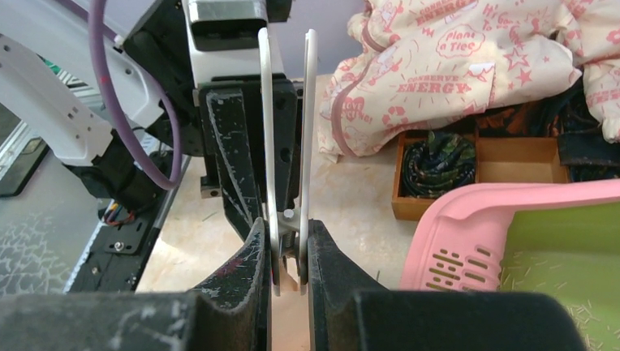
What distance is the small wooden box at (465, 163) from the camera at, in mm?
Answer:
Around 374 mm
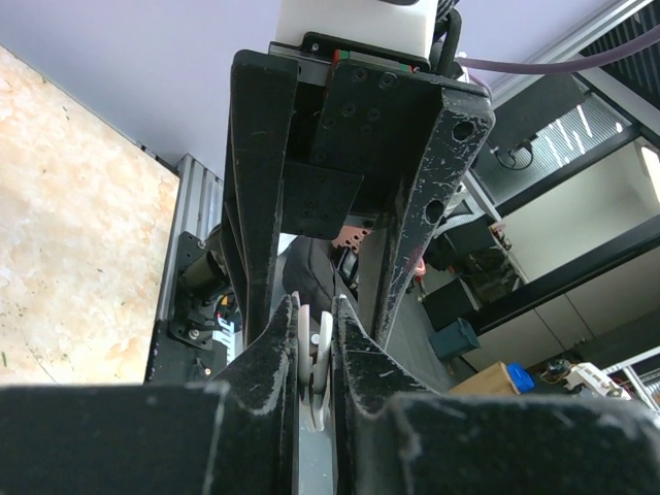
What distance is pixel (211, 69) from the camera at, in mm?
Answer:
Around 748 mm
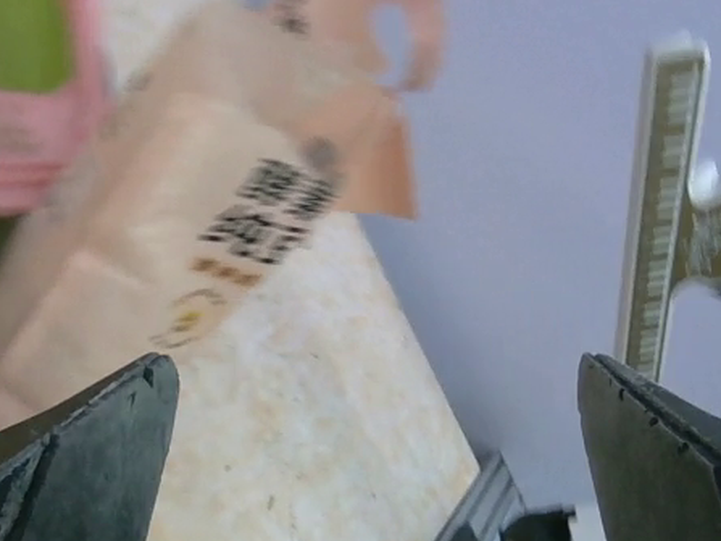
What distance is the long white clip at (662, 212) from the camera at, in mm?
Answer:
Around 240 mm
